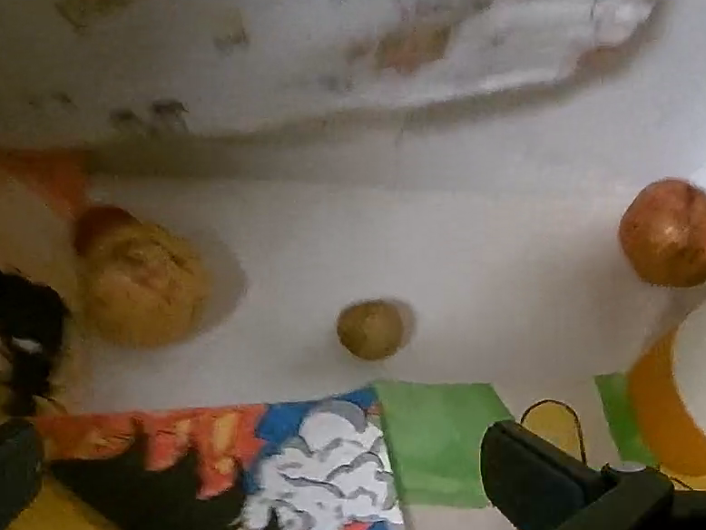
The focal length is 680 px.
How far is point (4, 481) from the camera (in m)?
0.111
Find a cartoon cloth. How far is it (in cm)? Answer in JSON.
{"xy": [328, 472], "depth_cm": 28.0}
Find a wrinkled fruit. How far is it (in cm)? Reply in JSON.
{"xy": [145, 295], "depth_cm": 26.6}
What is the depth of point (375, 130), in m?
0.346
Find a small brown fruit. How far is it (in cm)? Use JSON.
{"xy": [371, 329], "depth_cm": 30.0}
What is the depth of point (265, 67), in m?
0.268
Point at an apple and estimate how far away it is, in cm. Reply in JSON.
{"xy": [671, 233], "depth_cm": 32.6}
